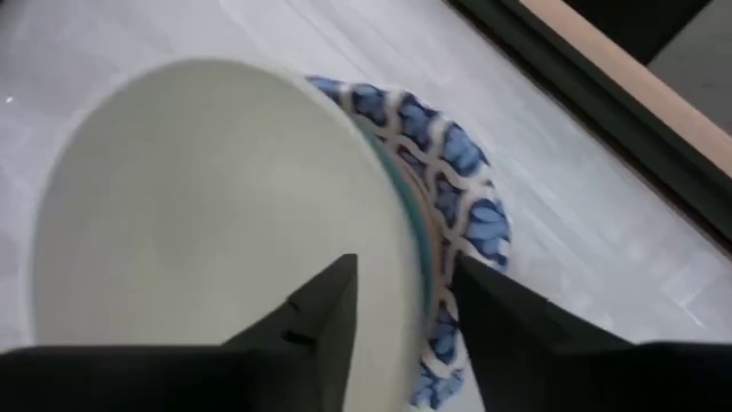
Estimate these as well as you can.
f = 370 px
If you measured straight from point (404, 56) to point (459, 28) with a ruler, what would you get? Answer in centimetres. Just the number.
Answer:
3.7
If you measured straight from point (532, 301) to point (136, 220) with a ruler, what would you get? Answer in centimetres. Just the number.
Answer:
16.2
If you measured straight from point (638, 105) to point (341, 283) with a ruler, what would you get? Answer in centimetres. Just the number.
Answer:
18.7
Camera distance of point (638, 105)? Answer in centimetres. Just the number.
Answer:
18.5
